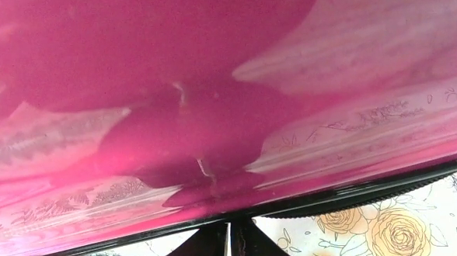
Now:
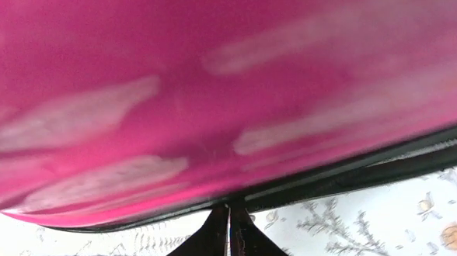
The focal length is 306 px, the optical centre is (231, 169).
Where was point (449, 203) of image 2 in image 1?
[305, 235]
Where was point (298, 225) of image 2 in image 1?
out of view
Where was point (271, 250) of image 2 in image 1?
on the gripper
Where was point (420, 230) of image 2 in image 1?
out of view
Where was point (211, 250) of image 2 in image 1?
on the gripper
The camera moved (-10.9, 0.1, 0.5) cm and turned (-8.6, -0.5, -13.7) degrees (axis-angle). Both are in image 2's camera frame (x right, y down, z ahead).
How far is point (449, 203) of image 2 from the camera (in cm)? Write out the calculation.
Match in image 1: (305, 235)
Lens distortion: small
Without the rotation = (305, 235) rotated by (8.6, 0.5, 13.7) degrees = (294, 204)
Shift in x = 294 − 449 = -155 px
Pixels from centre = 294 − 231 = 63 px
Depth = (focal length × move right − pixels from centre × move ahead) / shift = (306 × (-10.9) − 63 × 0.5) / (-155) = (-3335.4 − 31.5) / (-155) = -3366.9 / (-155) = 21.7 cm
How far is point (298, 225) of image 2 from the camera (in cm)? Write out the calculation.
Match in image 1: out of view, so can't triangulate
Estimated depth ≈ 22.8 cm
